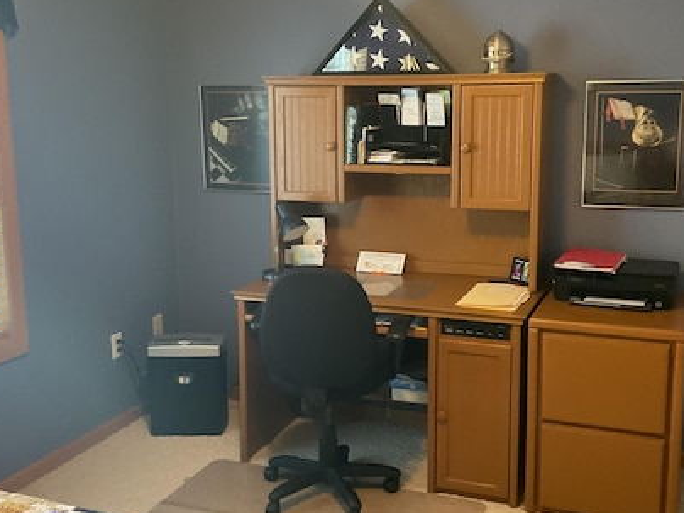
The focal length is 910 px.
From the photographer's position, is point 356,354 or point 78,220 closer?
point 356,354

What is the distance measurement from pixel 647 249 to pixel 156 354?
2156 millimetres

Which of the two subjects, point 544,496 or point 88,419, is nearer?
point 544,496

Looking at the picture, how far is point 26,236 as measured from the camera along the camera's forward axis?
362cm

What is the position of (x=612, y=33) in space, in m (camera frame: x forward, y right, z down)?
(3.60, 1.07, -0.89)

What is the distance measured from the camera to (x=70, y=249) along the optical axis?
12.7 ft

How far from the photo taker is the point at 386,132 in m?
3.92

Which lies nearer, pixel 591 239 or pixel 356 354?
pixel 356 354

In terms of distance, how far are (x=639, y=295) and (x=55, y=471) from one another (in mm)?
2435

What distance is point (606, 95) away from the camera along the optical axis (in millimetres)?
3634

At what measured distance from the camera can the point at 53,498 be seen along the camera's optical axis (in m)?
3.56

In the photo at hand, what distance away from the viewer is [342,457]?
143 inches

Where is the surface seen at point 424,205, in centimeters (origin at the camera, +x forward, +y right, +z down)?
(399, 36, -22)

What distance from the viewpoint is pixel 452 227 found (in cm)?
395

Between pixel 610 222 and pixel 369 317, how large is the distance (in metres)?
1.19

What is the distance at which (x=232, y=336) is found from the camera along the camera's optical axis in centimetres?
454

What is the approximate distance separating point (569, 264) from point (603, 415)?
0.58 meters

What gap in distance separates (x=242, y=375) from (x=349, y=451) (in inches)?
21.8

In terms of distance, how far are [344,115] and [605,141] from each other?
1.06 m

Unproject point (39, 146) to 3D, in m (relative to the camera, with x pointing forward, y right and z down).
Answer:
(3.65, -1.20, -0.44)

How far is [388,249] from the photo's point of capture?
4091 millimetres
